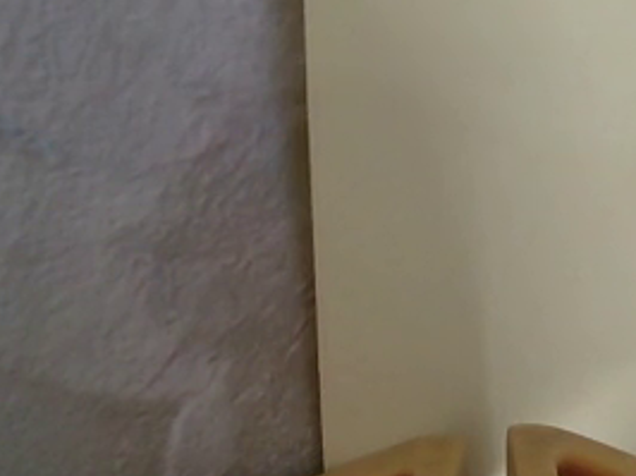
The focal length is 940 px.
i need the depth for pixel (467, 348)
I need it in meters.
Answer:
Pixel (467, 348) sits about 0.09 m away.
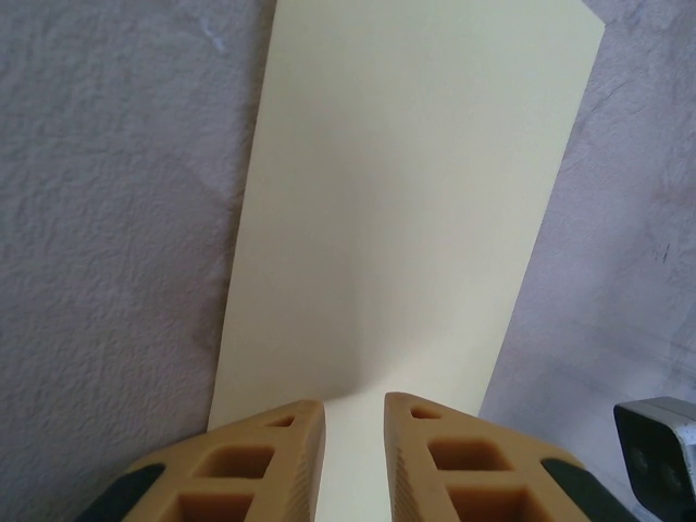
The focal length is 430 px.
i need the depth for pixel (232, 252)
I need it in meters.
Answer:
Pixel (232, 252) sits about 0.07 m away.
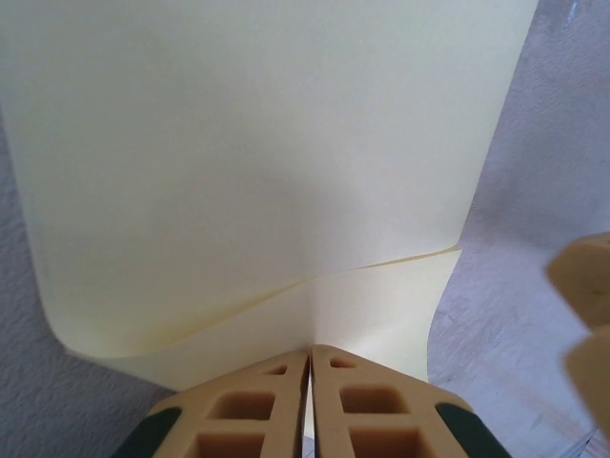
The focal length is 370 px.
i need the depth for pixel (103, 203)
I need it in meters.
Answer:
Pixel (103, 203) sits about 0.05 m away.
